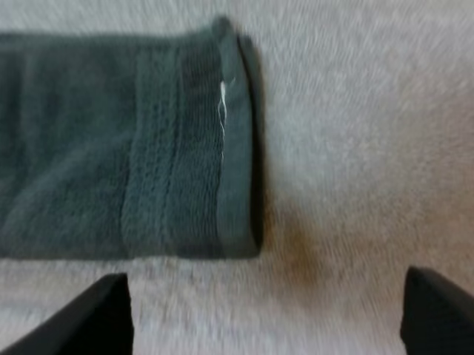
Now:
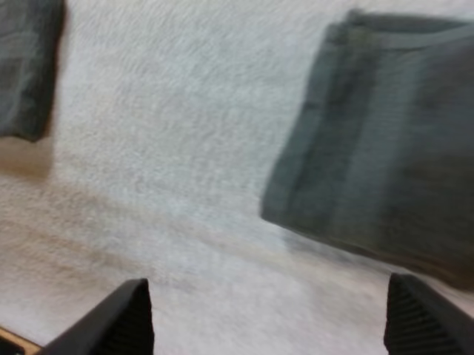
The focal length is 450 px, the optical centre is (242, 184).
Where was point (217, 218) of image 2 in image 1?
out of view
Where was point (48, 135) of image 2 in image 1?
out of view
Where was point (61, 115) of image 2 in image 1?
out of view
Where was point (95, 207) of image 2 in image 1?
out of view
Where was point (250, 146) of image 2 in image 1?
out of view
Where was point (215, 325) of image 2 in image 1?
out of view
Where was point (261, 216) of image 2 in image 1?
out of view
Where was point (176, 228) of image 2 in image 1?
out of view
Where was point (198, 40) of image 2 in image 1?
out of view
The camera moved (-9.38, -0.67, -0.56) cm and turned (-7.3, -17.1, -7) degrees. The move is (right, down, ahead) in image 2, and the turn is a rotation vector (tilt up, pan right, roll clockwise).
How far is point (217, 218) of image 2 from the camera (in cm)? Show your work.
Match in image 1: out of view, so can't triangulate
Estimated depth ~ 35.5 cm
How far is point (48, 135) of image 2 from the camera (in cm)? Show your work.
Match in image 1: out of view, so can't triangulate
Estimated depth ~ 43.7 cm
